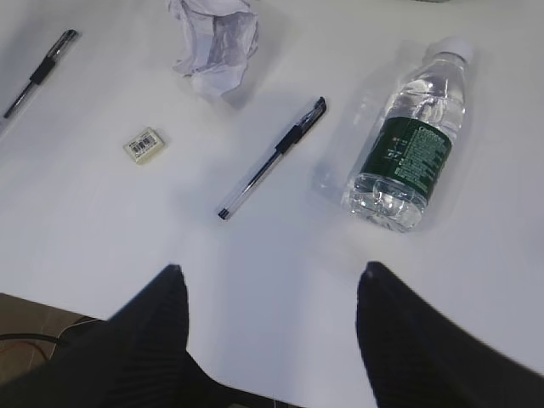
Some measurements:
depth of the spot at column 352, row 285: 36.4 centimetres
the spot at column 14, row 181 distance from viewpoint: 41.4 centimetres
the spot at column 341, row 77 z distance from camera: 41.2 centimetres
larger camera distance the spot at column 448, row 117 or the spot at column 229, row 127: the spot at column 229, row 127
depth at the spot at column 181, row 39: 43.6 centimetres
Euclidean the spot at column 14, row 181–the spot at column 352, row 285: 33.9 centimetres
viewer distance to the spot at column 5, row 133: 42.7 centimetres
